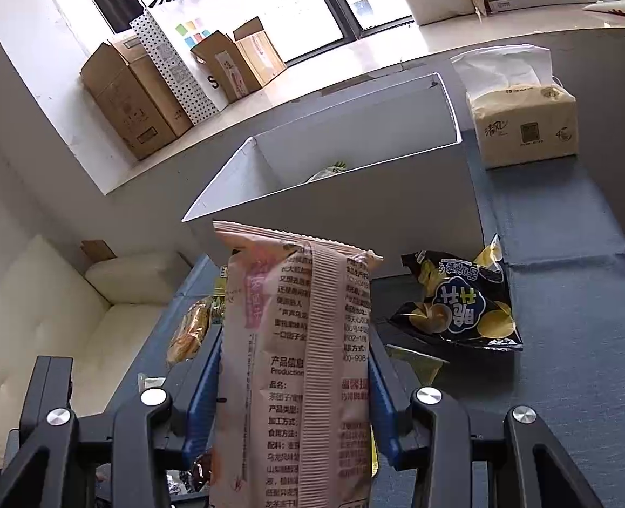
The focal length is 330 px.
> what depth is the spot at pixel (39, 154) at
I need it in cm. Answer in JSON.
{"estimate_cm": 83.0}
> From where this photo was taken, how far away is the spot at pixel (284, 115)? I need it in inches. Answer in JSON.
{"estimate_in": 21.3}
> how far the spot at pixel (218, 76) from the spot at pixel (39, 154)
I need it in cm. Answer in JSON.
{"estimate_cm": 70.0}
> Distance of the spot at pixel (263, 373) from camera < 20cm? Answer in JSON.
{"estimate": true}
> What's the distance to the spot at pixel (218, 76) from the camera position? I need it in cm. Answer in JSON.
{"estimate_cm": 83.7}
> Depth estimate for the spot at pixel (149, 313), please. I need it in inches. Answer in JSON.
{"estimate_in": 40.2}
